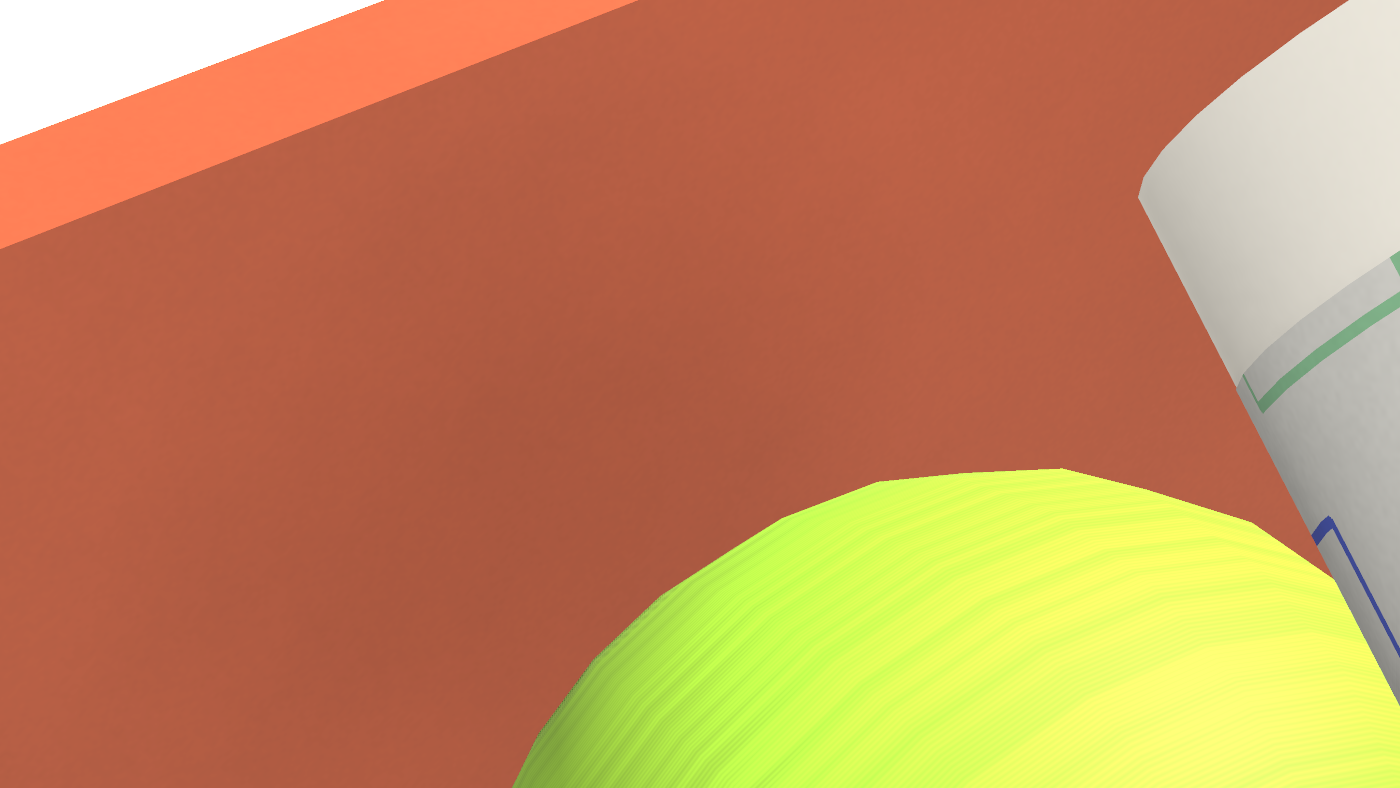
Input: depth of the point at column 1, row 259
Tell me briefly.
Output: Measured from the camera, the point at column 1, row 259 is 269 millimeters away.
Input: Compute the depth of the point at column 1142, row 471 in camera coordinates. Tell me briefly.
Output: The camera sees the point at column 1142, row 471 at a depth of 378 millimeters.
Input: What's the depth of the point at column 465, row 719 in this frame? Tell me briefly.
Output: The distance between the lens and the point at column 465, row 719 is 332 millimeters.
